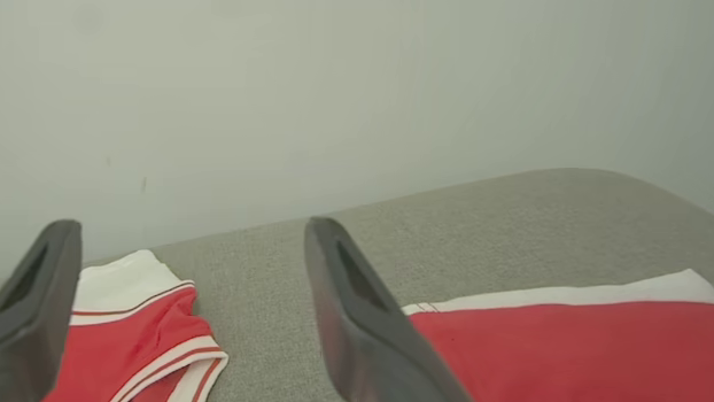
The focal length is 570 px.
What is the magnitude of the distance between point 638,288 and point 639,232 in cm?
16.1

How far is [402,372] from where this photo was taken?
0.264 feet

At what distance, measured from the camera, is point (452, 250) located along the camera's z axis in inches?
16.66

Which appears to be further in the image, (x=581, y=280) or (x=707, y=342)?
(x=581, y=280)

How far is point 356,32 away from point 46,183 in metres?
0.372

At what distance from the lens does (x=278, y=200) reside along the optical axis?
25.61 inches

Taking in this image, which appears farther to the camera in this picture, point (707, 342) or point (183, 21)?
point (183, 21)

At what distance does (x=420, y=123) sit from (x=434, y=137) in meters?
0.024

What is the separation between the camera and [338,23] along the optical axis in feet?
1.920

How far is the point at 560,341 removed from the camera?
0.265 m

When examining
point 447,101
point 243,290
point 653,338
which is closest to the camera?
point 653,338

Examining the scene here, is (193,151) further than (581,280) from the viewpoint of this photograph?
Yes

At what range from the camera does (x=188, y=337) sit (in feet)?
1.041

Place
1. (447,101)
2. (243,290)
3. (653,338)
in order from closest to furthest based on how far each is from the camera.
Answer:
(653,338) < (243,290) < (447,101)

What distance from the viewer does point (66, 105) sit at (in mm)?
539

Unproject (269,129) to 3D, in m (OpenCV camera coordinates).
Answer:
(-0.093, -0.078, 0.612)

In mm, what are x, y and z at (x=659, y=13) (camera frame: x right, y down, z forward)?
(315, -201, 681)

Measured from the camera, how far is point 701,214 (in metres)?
0.477

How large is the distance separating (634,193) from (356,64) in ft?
0.891

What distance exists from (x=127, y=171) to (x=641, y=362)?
492mm

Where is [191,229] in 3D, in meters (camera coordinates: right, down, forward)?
(-0.189, 0.034, 0.637)

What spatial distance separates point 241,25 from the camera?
55.8 centimetres

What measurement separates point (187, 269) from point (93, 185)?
0.239 metres
